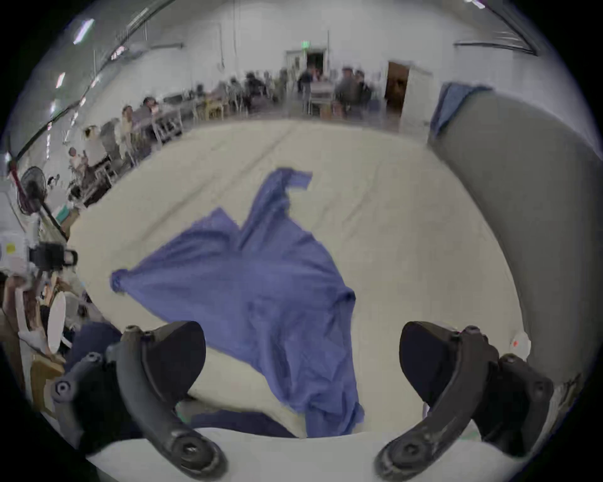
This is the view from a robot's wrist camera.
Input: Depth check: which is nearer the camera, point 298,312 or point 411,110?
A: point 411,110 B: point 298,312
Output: B
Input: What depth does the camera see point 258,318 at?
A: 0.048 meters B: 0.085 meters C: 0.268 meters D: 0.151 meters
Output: C
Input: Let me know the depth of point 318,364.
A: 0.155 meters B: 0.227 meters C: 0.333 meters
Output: B
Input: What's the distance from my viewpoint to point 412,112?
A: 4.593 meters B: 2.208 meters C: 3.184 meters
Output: A
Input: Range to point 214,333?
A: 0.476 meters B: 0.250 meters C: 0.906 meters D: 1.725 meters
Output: B
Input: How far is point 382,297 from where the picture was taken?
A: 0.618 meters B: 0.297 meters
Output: B
